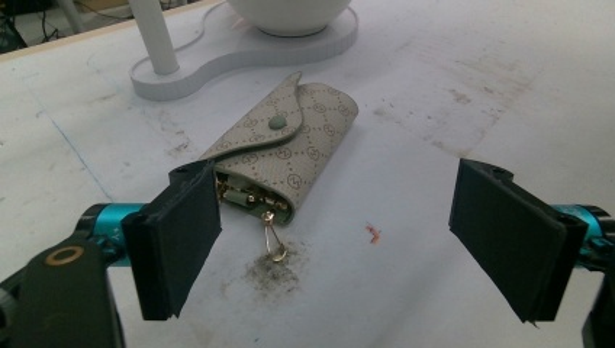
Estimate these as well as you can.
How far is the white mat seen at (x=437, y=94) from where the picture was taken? Approximately 0.265 m
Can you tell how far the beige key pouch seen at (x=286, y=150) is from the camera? Approximately 0.176 m
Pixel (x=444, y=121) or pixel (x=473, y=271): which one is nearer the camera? Pixel (x=473, y=271)
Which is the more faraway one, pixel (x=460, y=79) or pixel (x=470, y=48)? Pixel (x=470, y=48)
